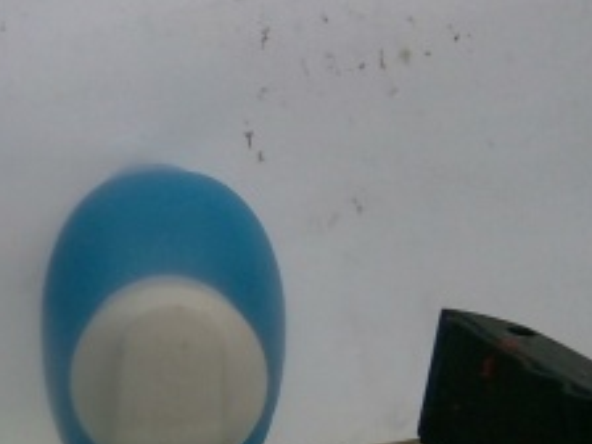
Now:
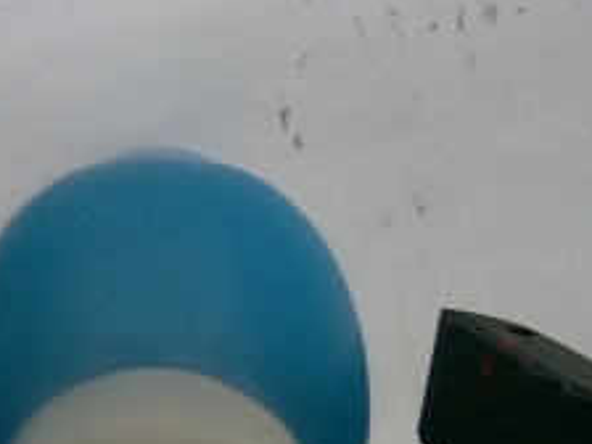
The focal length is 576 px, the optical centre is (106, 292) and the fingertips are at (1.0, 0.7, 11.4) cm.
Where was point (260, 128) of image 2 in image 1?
[230, 146]
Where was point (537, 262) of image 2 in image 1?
[453, 249]
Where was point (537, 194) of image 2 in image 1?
[450, 195]
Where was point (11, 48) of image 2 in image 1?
[30, 87]
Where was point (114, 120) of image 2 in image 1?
[113, 142]
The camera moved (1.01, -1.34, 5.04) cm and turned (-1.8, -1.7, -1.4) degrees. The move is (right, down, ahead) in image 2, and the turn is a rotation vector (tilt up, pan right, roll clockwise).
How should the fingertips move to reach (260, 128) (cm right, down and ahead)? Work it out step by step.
Same point in image 1: (230, 146)
Lens distortion: small
With the camera's turn undone = (230, 146) rotated by (1.8, 1.7, 1.4) degrees = (253, 129)
Shift in x = 253 - 260 = -7 px, too small to triangulate
Depth by eye: about 21.3 cm
Right of the camera = (x - centre x) * depth / focal length = (260 - 106) * 21.3 / 576 = 5.7 cm
Down from the camera = (y - centre y) * depth / focal length = (128 - 292) * 21.3 / 576 = -6.1 cm
From the fingertips = (right, down, depth) - fingertips = (5.7, -6.1, 21.3) - (1.0, 0.7, 11.4) = (4.7, -6.8, 9.9) cm
Between the fingers? no
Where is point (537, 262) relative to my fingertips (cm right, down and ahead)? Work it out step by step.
Same point in image 1: (453, 249)
Lens distortion: small
With the camera's turn undone = (453, 249) rotated by (1.8, 1.7, 1.4) degrees = (479, 239)
Shift in x = 479 - 537 = -58 px
Pixels from centre = 479 - 106 = 373 px
Depth = (focal length * move right - pixels from centre * move ahead) / shift = (576 * 1.01 - 373 * 5.04) / (-58) = (581.76 - 1879.92) / (-58) = -1298.16 / (-58) = 22.4 cm
Right of the camera: about 17.0 cm
Down from the camera: about -1.1 cm
From the fingertips = (right, down, depth) - fingertips = (17.0, -1.1, 22.4) - (1.0, 0.7, 11.4) = (16.0, -1.8, 11.0) cm
Between the fingers? no
